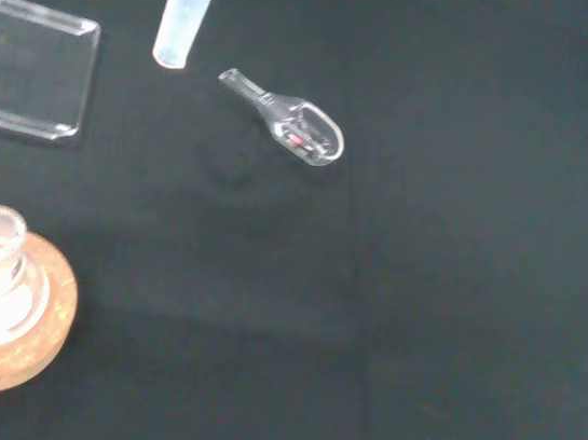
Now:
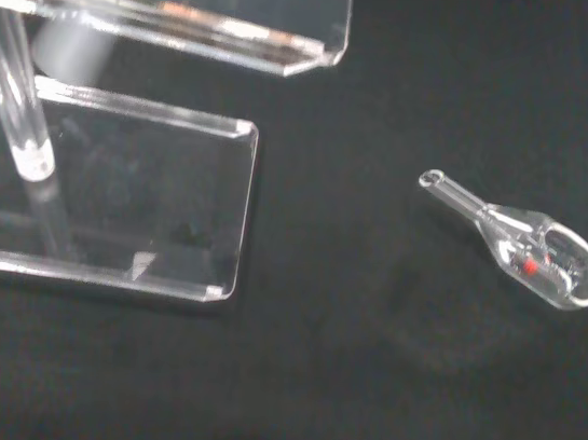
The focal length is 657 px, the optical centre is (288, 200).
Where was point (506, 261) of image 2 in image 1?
[279, 135]
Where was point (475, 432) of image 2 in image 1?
[252, 235]
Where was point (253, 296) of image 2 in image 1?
[92, 137]
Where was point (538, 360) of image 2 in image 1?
[299, 197]
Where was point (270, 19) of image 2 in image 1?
out of view
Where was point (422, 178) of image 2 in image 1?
[222, 74]
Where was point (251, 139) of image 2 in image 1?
[93, 35]
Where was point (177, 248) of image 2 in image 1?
[33, 100]
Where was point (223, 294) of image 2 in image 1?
[68, 132]
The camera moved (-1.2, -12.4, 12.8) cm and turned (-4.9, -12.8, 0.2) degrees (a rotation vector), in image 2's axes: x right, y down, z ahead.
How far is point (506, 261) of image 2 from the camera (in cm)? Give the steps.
Same point in image 1: (279, 135)
Lens distortion: small
Corrected for the turn = (279, 135) rotated by (4.9, 12.8, -0.2) degrees = (428, 75)
Parallax in y = 75 − 261 = -186 px
Pixels from centre = 75 − 200 = -125 px
Depth = (focal length × move down − pixels from centre × move ahead) ÷ parallax = (657 × (-12.4) − (-125) × 12.8) ÷ (-186) = (-8146.8 − (-1600)) ÷ (-186) = -6546.8 ÷ (-186) = 35.2 cm
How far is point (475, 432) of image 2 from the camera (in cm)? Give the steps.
Same point in image 1: (252, 235)
Lens distortion: small
Corrected for the turn = (252, 235) rotated by (4.9, 12.8, -0.2) degrees = (400, 178)
Parallax in y = 178 − 432 = -254 px
Pixels from centre = 178 − 200 = -22 px
Depth = (focal length × move down − pixels from centre × move ahead) ÷ parallax = (657 × (-12.4) − (-22) × 12.8) ÷ (-254) = (-8146.8 − (-281.6)) ÷ (-254) = -7865.2 ÷ (-254) = 31.0 cm
